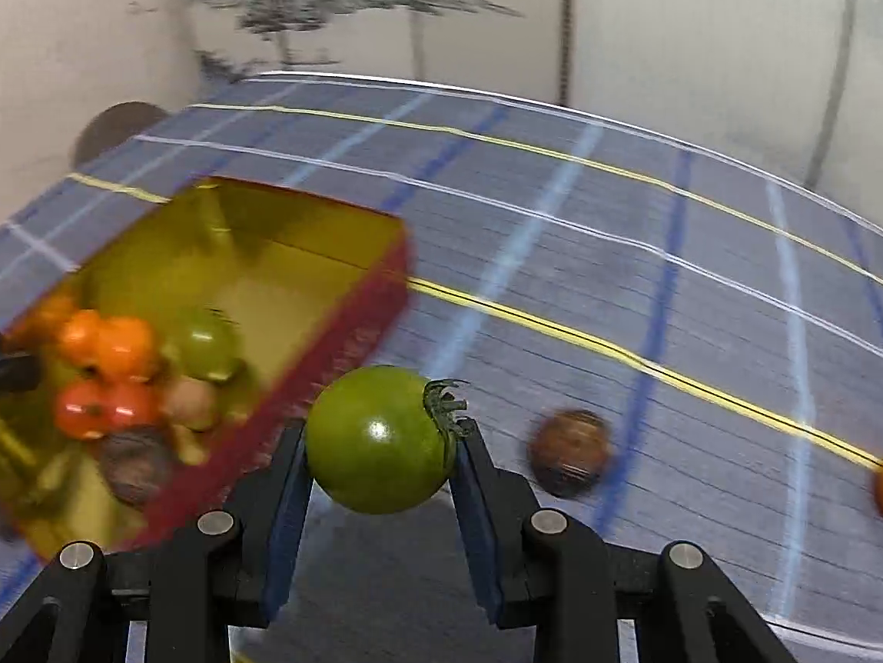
Measure the width of the green tomato near (380, 428) from the image. No need to be exact.
Answer: 0.03 metres.
the small orange near (81, 331) or the green tomato near (380, 428) nearer to camera
Answer: The green tomato.
